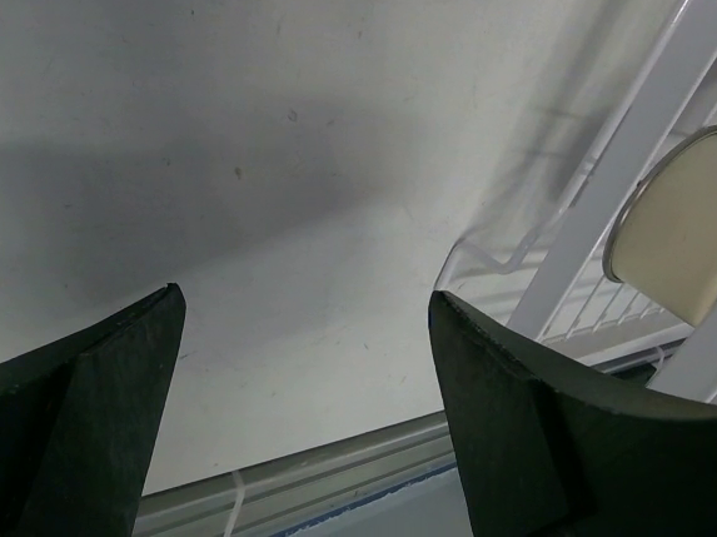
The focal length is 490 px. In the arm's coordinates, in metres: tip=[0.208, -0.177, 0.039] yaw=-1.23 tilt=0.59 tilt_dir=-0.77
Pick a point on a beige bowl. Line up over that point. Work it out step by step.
Beige bowl: pixel (666, 245)
Spot straight below the gripper: (259, 242)
Offset right in the image ≈ 0.140 m
Offset up in the image ≈ -0.009 m
Image right, in the arm's axes = (cos(yaw), sin(yaw)) = (cos(-1.23), sin(-1.23)) = (0.334, -0.942)
Image up, in the arm's axes = (-sin(yaw), cos(yaw)) = (0.942, 0.334)
Move = offset right × image right + offset up × image up = 0.140 × (0.334, -0.942) + (-0.009) × (0.942, 0.334) = (0.038, -0.135) m
Target = tip + move = (0.208, -0.177) + (0.038, -0.135) = (0.246, -0.312) m
Distance to move = √(0.038² + (-0.135)²) = 0.140 m
Already lined up (within 0.02 m)? 0.140 ≥ 0.02, so no
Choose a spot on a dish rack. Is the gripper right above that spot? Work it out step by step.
Dish rack: pixel (596, 321)
Spot straight below the gripper: (259, 242)
Offset right in the image ≈ 0.166 m
Offset up in the image ≈ -0.083 m
Image right, in the arm's axes = (cos(yaw), sin(yaw)) = (cos(-1.23), sin(-1.23)) = (0.334, -0.942)
Image up, in the arm's axes = (-sin(yaw), cos(yaw)) = (0.942, 0.334)
Move = offset right × image right + offset up × image up = 0.166 × (0.334, -0.942) + (-0.083) × (0.942, 0.334) = (-0.023, -0.184) m
Target = tip + move = (0.208, -0.177) + (-0.023, -0.184) = (0.185, -0.361) m
Distance to move = √((-0.023)² + (-0.184)²) = 0.185 m
Lined up (within 0.02 m)? 0.185 ≥ 0.02, so no
